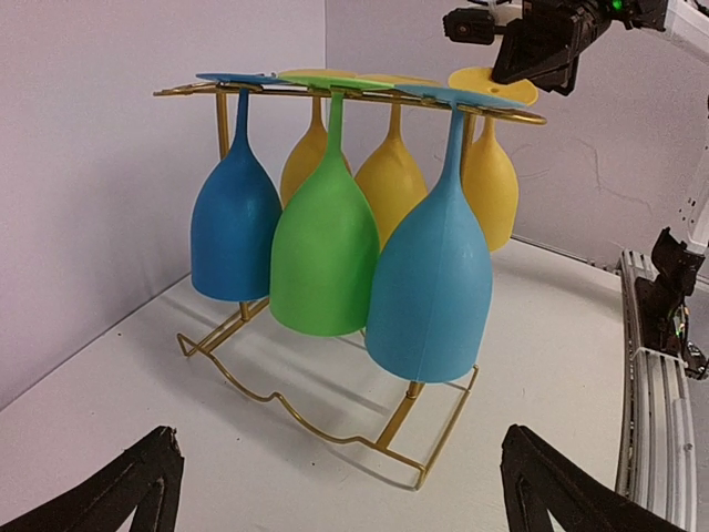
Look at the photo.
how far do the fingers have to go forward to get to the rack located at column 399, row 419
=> roughly 21cm
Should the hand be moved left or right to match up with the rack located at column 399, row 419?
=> right
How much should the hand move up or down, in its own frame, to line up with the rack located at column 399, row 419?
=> down by 23cm
